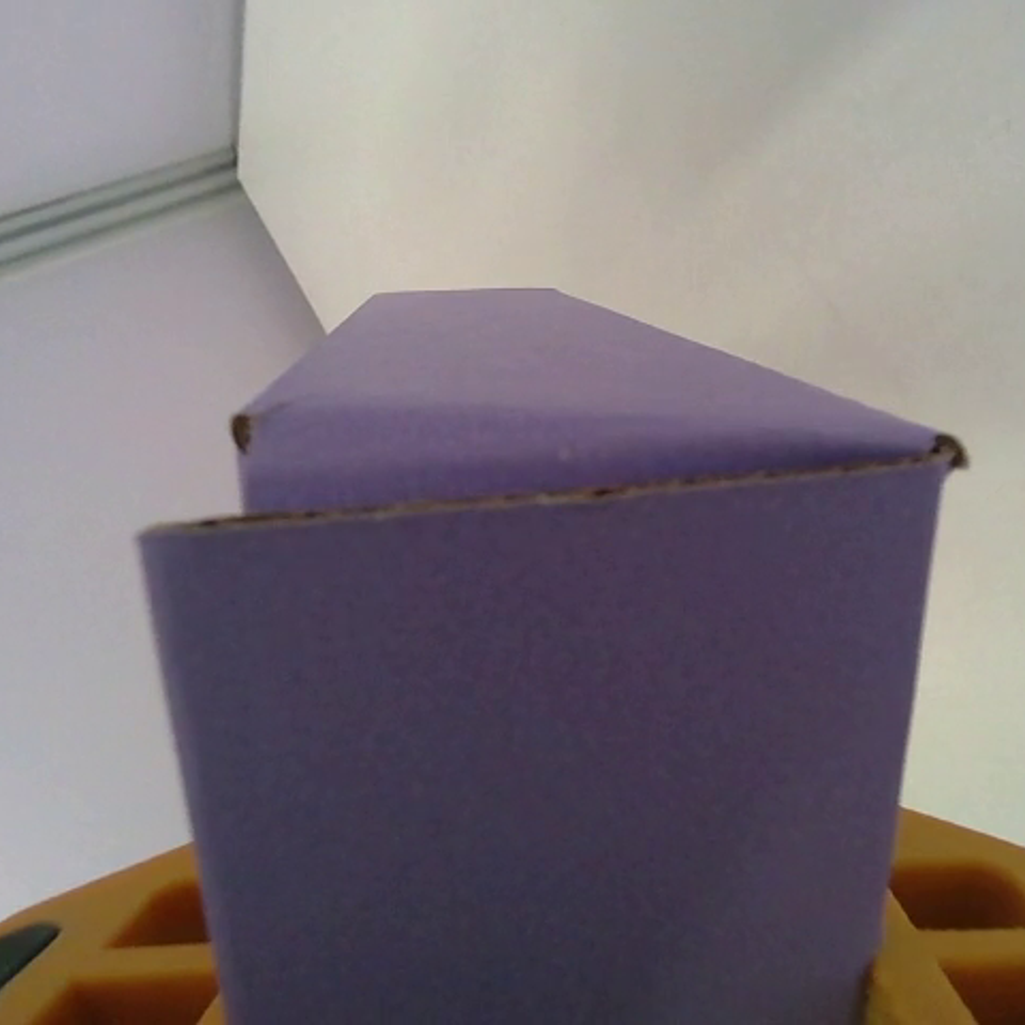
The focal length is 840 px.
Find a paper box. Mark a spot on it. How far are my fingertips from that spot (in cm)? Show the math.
Where the fingertips would meet: at (591, 828), depth ~ 9.4 cm
Paper box: at (539, 663), depth ~ 4.7 cm
Forward = object depth - fingertip depth = 4.7 - 9.4 = -4.7 cm
Right of the fingertips ~ -0.3 cm
Down from the fingertips ~ -2.7 cm
Distance = sqrt(forward**2 + right**2 + down**2) = sqrt((-4.7)**2 + (-0.3)**2 + (-2.7)**2) = 5.4 cm
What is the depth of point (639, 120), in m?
0.31
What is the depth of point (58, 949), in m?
0.06
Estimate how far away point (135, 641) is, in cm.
67.6
